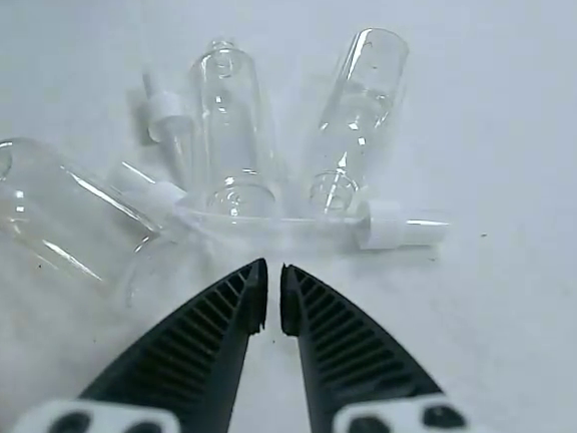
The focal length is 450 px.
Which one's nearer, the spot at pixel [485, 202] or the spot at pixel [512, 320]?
The spot at pixel [512, 320].
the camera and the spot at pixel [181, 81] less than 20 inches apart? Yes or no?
Yes.
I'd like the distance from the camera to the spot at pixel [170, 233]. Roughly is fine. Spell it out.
Eight inches.
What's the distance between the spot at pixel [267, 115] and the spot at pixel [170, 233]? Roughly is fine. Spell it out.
Four inches.
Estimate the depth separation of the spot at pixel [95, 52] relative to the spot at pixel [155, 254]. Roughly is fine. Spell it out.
Three inches.
